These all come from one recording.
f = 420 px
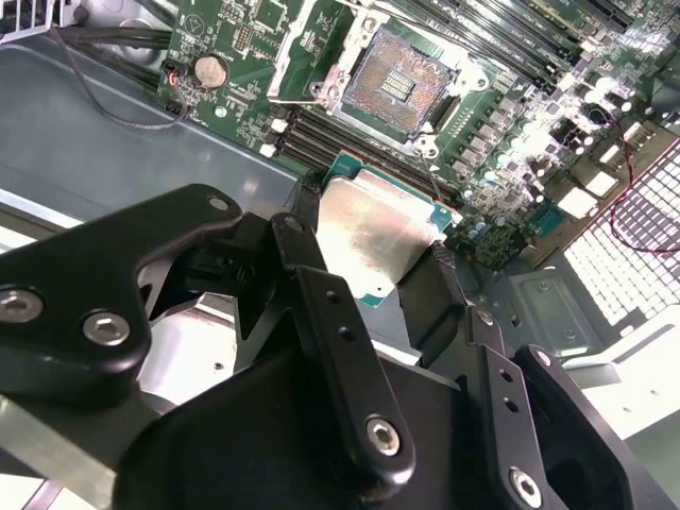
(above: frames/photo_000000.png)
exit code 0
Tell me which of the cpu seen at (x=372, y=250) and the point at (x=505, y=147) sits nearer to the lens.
The cpu seen at (x=372, y=250).
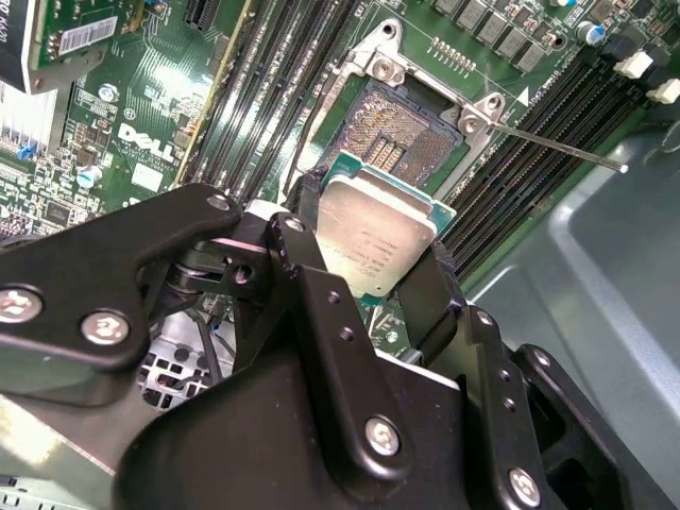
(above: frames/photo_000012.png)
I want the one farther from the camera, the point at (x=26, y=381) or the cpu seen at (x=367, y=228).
The cpu seen at (x=367, y=228).
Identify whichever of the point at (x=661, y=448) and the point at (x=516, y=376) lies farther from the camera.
The point at (x=661, y=448).
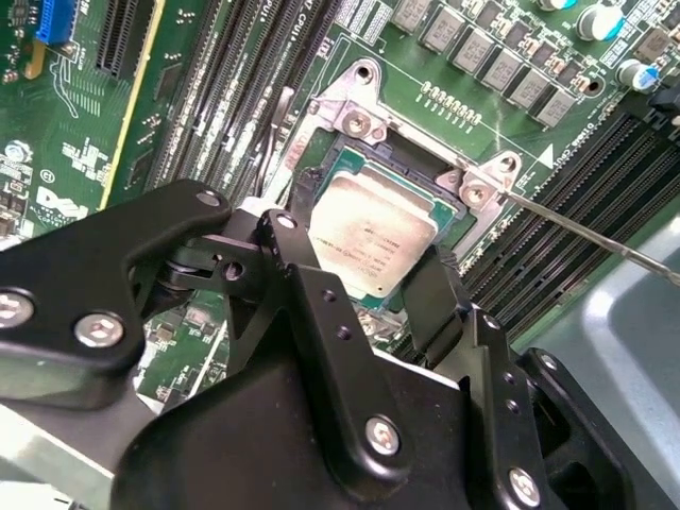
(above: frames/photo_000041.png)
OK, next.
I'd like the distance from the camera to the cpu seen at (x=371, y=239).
About 0.150 metres.
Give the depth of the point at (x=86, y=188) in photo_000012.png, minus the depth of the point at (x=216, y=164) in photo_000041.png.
0.068 metres.
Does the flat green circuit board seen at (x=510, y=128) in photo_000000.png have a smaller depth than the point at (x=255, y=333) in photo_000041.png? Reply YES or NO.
NO.
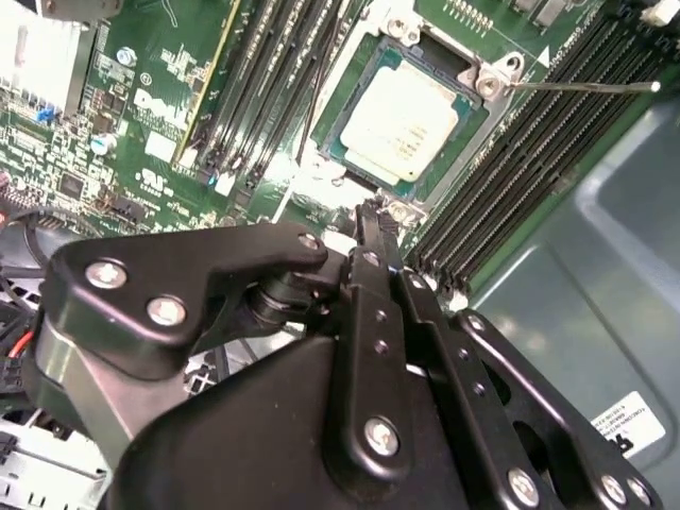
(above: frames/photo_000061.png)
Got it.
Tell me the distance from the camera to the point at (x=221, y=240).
About 0.098 metres.
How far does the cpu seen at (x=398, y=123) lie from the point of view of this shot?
About 0.186 metres.
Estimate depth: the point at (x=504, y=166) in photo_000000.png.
About 0.309 metres.
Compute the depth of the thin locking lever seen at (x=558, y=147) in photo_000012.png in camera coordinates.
About 0.146 metres.
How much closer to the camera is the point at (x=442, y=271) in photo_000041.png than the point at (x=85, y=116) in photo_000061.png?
0.058 metres.
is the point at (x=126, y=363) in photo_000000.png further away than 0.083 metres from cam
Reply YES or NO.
NO.
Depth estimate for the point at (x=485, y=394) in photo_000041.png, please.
About 0.088 metres.
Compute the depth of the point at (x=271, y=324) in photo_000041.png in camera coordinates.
About 0.097 metres.
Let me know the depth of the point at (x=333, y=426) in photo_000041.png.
About 0.064 metres.
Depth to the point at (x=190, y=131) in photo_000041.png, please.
About 0.137 metres.
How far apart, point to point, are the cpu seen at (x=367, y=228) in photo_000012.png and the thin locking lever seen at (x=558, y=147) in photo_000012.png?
About 0.073 metres.
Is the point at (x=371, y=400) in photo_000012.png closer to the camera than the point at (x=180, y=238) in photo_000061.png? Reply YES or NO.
YES.
